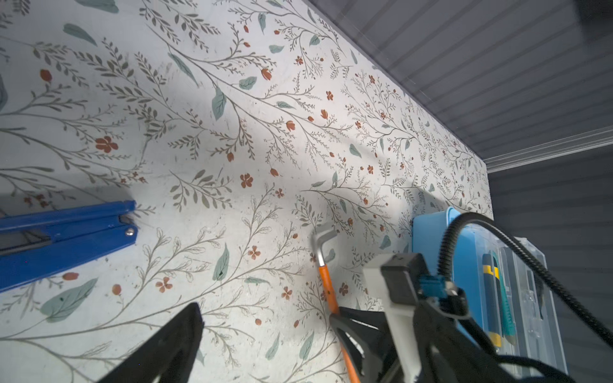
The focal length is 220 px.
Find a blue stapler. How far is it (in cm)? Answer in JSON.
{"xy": [84, 233], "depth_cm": 15.6}
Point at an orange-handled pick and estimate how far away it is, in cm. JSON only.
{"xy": [326, 234], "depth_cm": 31.2}
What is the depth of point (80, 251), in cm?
15.3
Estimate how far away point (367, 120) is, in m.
0.421
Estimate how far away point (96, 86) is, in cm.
19.5
